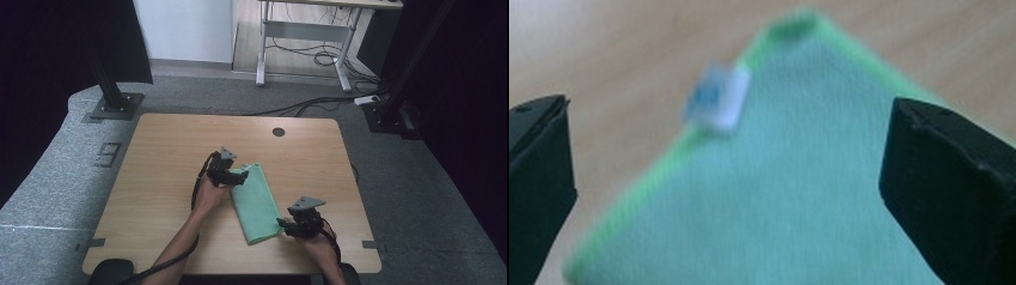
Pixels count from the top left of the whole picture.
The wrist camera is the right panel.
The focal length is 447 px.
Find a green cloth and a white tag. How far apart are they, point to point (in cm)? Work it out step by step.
Green cloth: at (799, 245), depth ~ 14.8 cm
White tag: at (719, 97), depth ~ 17.8 cm
Difference across the image ~ 5.7 cm
Depth difference = 17.8 - 14.8 = 3.0 cm
Straight-line distance = sqrt(difference across the image**2 + depth difference**2) = sqrt(5.7**2 + 3.0**2) = 6.4 cm
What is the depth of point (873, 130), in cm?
17.4
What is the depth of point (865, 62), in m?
0.193
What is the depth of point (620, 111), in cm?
17.2
